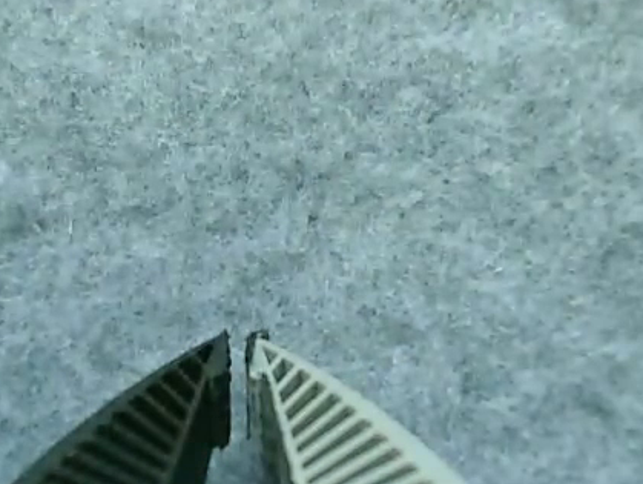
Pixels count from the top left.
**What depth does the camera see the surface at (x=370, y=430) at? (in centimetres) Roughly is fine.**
10cm

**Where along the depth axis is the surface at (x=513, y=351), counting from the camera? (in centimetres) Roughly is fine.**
13cm

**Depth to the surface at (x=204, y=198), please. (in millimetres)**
136mm

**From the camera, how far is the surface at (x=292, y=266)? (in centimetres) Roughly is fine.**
14cm

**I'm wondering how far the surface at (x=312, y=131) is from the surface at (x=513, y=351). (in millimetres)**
57mm

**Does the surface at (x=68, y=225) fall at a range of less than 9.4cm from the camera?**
no

